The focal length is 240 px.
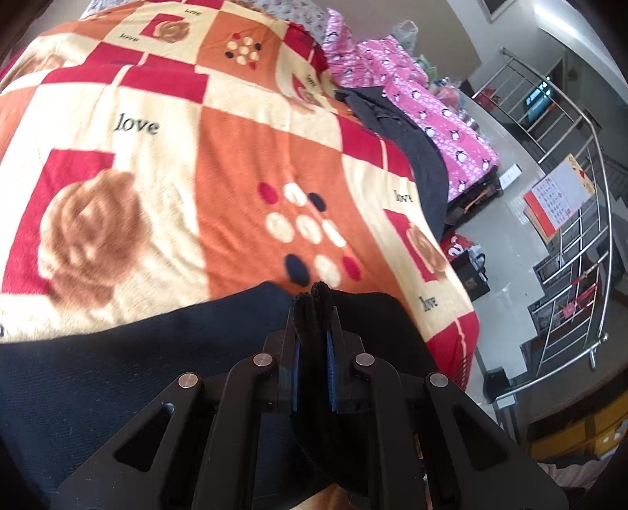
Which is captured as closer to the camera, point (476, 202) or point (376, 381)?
point (376, 381)

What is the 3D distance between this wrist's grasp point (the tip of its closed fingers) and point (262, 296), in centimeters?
5.6

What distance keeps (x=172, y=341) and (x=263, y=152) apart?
251mm

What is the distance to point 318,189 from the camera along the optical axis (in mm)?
330

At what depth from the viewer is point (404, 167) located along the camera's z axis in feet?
1.731

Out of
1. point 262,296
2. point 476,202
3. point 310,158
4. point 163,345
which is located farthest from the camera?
point 476,202

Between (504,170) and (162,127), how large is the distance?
77.97 inches

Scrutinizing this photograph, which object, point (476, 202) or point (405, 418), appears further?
point (476, 202)

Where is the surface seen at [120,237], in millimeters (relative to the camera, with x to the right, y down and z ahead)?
(-145, -14, 142)

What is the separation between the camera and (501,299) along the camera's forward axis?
4.562 ft

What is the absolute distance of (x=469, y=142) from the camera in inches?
29.64

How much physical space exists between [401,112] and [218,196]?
0.873 meters

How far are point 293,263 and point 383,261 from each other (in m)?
0.149

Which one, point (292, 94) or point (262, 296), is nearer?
point (262, 296)

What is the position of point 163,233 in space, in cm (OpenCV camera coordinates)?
(-11.9, -1.8, 16.8)

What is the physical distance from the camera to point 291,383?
6.8cm

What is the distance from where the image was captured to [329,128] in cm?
38.3

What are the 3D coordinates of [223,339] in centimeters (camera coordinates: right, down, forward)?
(-5.6, 5.3, 14.0)

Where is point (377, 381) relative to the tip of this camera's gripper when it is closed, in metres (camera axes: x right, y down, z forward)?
(0.020, 0.003, -0.066)

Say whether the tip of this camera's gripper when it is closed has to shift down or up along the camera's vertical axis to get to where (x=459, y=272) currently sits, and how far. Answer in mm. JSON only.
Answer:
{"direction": "down", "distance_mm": 74}

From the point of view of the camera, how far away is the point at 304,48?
0.648m

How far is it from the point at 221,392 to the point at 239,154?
0.265 metres

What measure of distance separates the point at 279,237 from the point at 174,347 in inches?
5.86

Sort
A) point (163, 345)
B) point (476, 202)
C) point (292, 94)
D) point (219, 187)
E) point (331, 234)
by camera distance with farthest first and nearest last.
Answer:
point (476, 202)
point (292, 94)
point (331, 234)
point (219, 187)
point (163, 345)

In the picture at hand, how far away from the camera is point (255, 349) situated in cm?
14.3

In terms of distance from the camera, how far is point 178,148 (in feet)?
0.696

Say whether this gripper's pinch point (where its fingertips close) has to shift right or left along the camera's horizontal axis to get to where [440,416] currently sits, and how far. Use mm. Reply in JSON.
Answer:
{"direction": "right", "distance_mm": 36}
